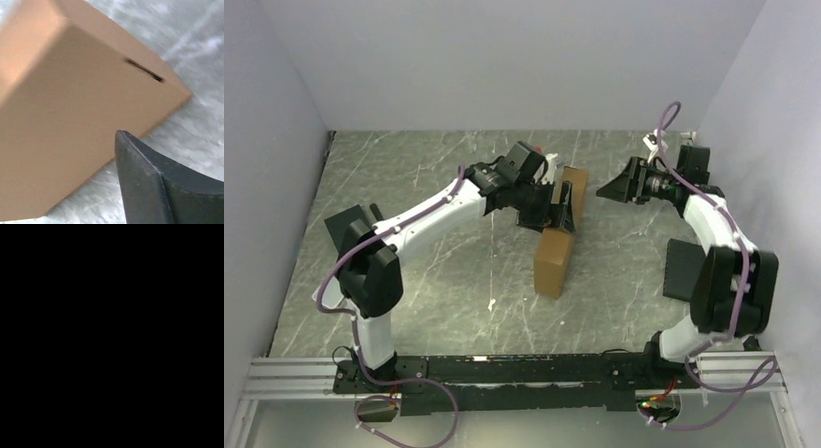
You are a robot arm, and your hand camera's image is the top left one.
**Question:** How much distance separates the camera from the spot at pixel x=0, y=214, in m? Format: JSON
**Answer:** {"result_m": 0.302}

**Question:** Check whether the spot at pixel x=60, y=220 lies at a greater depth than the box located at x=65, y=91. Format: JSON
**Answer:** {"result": true}

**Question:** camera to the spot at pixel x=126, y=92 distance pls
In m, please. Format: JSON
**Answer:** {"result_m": 0.230}

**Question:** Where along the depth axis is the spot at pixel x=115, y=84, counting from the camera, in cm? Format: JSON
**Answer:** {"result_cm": 21.3}

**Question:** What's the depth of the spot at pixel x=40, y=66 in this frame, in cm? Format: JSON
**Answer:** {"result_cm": 16.0}

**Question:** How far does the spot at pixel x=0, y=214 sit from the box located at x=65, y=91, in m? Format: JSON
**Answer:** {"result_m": 0.197}

